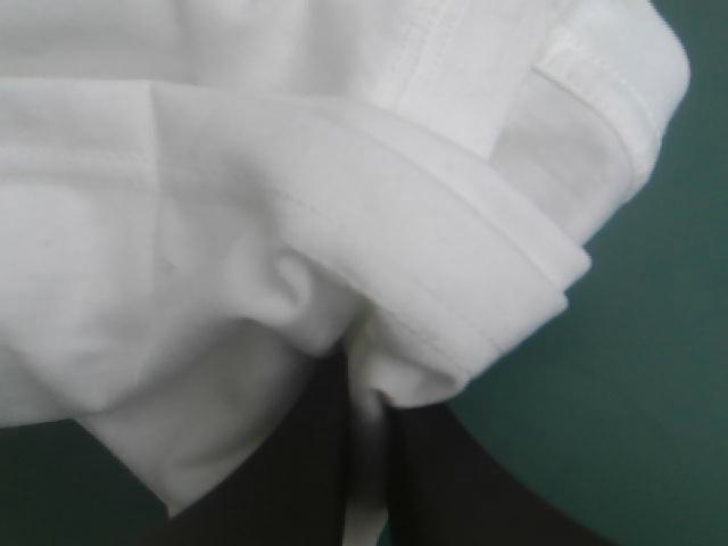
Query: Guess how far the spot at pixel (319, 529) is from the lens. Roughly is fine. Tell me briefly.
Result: 62 millimetres, roughly.
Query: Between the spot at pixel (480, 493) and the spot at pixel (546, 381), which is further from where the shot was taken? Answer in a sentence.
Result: The spot at pixel (546, 381) is further away.
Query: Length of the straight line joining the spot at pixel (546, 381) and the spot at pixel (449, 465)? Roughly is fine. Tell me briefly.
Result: approx 94 millimetres
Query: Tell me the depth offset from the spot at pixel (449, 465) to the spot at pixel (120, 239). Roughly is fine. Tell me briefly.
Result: by 34 millimetres
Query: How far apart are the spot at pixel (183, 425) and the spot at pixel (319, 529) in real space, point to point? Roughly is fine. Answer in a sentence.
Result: The distance is about 67 millimetres.
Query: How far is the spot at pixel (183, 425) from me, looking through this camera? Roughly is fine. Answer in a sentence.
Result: It's roughly 119 millimetres from the lens.
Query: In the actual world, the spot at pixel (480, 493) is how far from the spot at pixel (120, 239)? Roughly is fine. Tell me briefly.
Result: Somewhere around 81 millimetres.
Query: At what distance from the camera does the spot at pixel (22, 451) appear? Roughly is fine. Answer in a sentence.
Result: I'd estimate 174 millimetres.
